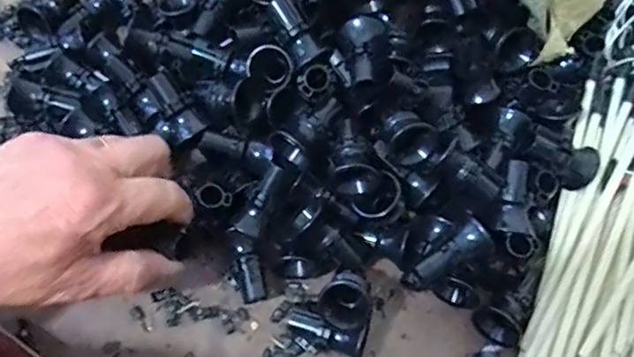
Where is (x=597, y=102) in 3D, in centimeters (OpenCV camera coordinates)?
(19.3, -5.3, 37.1)

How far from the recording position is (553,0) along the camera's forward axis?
0.35 m

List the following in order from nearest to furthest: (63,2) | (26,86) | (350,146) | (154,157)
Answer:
(154,157)
(350,146)
(26,86)
(63,2)

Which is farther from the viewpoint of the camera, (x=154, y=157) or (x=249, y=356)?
(x=249, y=356)

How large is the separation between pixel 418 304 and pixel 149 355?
16.7 centimetres

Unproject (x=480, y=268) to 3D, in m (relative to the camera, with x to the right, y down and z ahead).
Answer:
(0.102, 0.056, 0.336)

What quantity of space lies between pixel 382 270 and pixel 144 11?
27.7 centimetres

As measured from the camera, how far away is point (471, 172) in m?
0.32

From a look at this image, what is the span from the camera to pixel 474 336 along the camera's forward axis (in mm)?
332

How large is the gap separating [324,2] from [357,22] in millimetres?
32

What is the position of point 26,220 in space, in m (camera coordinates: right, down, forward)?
(-0.129, 0.019, 0.239)

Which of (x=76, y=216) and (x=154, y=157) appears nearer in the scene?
(x=76, y=216)

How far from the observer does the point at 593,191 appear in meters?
0.34

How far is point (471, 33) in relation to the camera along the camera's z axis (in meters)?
0.36

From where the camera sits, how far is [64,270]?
248mm

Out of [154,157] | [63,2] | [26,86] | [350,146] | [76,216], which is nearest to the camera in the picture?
[76,216]

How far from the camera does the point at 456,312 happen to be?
1.109 feet

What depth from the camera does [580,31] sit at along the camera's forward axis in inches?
15.61

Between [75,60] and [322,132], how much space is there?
0.622 feet

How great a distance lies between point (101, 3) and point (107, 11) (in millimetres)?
11

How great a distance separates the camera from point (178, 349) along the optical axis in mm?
321

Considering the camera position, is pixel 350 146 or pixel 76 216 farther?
pixel 350 146

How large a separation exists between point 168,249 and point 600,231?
0.26 meters
